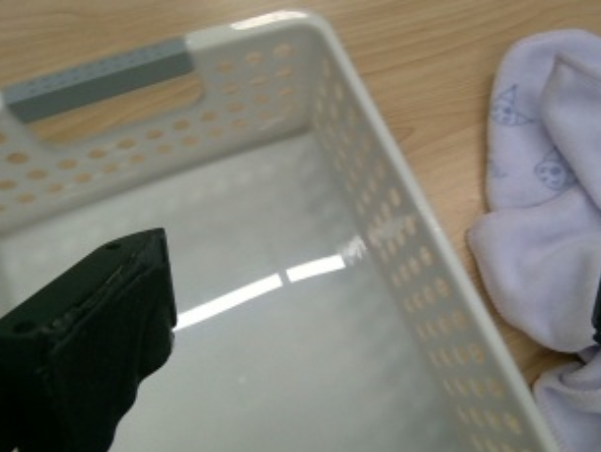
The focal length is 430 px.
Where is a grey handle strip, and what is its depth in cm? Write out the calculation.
Location: (52, 93)
Edge pixels: (8, 107), (187, 53)
Size in pixels = sqrt((187 - 8)^2 + (107 - 53)^2) = 187 px
Physical size: about 7.5 cm
Distance from the camera = focal length * physical size / size in pixels = 430 * 7.5 / 187 = 17.2 cm
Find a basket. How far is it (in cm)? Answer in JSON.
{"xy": [338, 368], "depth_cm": 23.3}
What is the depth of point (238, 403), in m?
0.223
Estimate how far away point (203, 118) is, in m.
0.230
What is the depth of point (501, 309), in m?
0.238
